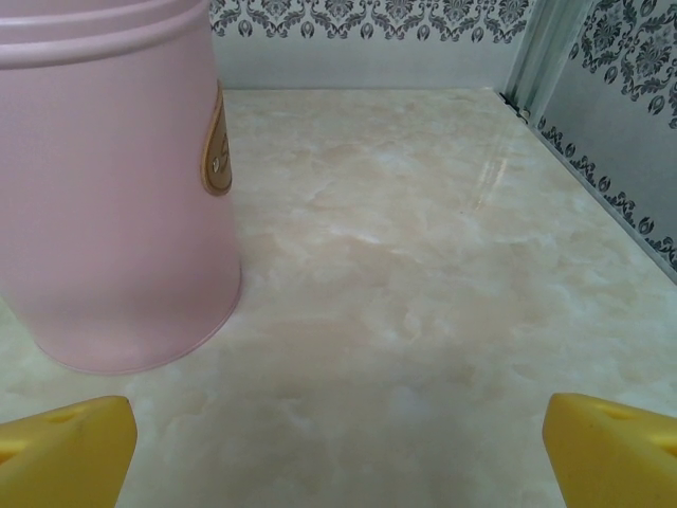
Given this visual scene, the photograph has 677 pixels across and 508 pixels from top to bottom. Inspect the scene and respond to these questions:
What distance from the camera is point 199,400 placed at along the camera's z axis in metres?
0.18

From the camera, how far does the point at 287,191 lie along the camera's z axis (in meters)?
0.29

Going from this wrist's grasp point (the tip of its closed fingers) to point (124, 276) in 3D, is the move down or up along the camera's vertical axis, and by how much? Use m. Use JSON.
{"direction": "up", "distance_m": 0.029}

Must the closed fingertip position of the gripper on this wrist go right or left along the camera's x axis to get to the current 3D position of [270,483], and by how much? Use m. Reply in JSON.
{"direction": "left", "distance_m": 0.027}

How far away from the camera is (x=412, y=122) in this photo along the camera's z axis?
0.38m

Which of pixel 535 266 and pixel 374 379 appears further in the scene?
pixel 535 266

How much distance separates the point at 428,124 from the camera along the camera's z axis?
0.38m

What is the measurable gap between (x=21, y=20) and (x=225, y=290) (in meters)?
0.13

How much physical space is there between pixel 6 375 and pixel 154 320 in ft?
0.25

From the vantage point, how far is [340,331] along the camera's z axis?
0.692ft

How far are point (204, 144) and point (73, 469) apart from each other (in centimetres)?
10.7

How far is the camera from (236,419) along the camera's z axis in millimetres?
176

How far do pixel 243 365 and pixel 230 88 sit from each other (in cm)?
33.0

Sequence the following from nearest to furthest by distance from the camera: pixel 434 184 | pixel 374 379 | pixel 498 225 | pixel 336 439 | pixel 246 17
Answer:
pixel 336 439 → pixel 374 379 → pixel 498 225 → pixel 434 184 → pixel 246 17

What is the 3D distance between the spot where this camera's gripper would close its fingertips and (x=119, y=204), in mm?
94

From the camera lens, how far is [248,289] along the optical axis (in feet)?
0.74

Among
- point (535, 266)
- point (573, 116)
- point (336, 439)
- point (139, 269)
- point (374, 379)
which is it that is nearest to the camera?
point (139, 269)

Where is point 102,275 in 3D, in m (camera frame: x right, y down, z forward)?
(-0.083, 0.006, 0.144)

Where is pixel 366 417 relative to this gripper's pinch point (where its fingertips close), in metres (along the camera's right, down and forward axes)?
(0.011, 0.034, 0.087)

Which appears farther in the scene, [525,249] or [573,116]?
[573,116]

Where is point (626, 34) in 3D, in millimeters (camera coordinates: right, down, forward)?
(249, -193, 356)

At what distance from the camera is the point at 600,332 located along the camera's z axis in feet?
0.73

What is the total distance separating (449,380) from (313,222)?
0.420ft

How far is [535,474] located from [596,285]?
0.13m

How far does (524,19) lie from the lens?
430 mm

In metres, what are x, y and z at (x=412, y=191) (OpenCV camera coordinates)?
(0.053, -0.049, 0.301)

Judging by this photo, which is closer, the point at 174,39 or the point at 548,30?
the point at 174,39
